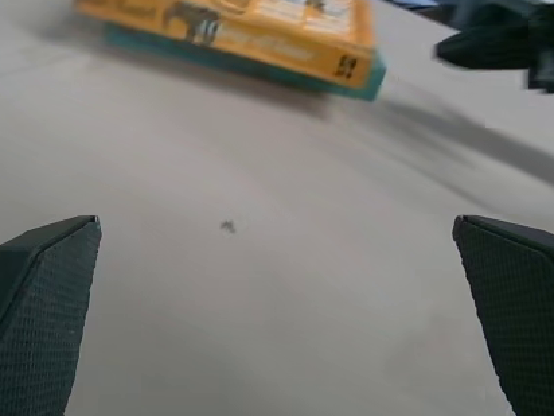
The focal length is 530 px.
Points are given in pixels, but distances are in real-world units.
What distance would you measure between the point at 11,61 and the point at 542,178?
16.27 inches

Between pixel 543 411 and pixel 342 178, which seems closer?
pixel 543 411

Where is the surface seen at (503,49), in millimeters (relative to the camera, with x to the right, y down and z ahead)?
(174, -123, 420)

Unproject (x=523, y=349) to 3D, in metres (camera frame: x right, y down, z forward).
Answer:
(0.037, 0.021, 0.084)

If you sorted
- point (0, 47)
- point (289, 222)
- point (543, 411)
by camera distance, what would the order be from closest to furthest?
1. point (543, 411)
2. point (289, 222)
3. point (0, 47)

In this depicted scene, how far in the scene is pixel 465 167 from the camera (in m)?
0.41

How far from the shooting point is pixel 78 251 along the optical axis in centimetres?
8.9

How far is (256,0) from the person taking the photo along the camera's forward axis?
41.3cm

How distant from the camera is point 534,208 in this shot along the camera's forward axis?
392 millimetres

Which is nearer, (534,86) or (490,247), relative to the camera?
(490,247)

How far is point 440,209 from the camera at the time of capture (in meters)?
0.35

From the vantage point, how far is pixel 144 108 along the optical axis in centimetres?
35.8

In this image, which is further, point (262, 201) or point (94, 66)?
point (94, 66)

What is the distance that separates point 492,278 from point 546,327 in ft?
0.05

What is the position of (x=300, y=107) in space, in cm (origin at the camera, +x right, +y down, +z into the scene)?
(1.8, -8.0, 42.4)

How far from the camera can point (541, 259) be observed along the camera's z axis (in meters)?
0.08

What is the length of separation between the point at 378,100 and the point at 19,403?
0.44 metres

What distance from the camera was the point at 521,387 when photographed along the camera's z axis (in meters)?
0.09

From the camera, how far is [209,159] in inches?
12.98

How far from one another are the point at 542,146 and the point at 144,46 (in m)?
0.36

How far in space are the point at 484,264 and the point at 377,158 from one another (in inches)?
11.84

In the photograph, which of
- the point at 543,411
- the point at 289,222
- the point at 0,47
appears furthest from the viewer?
the point at 0,47

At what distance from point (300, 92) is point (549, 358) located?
385mm
